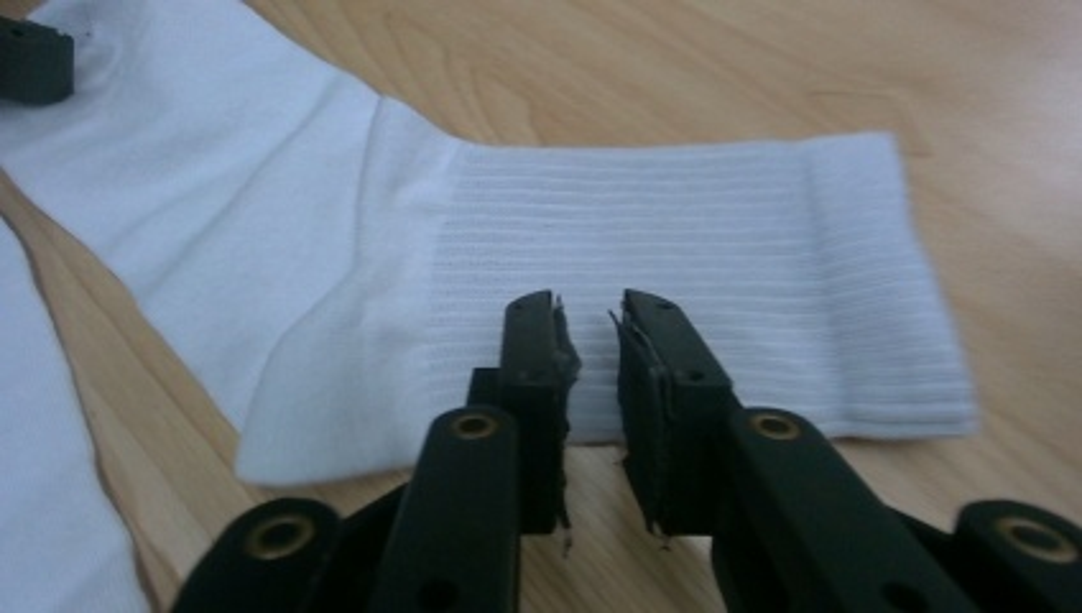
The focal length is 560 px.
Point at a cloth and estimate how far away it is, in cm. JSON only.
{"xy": [320, 236], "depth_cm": 13.6}
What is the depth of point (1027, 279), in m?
0.119
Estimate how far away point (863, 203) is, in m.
0.130
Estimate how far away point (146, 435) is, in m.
0.123
